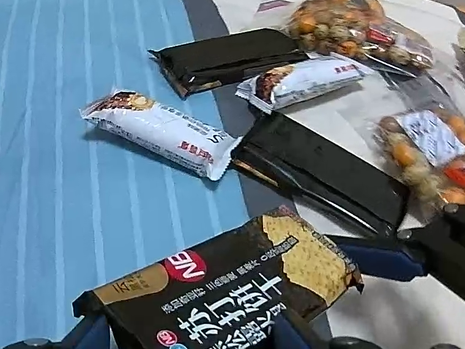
> How long is the packet at (168,133) please? I need it in cm. Return JSON.
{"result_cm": 9.8}
> Not the length, the width: how wide is the packet at (168,133)? I need it in cm. Return JSON.
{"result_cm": 3.1}
> Estimate the camera's range to the black cracker pack at (191,318). I need it in cm. Return JSON.
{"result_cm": 16.0}
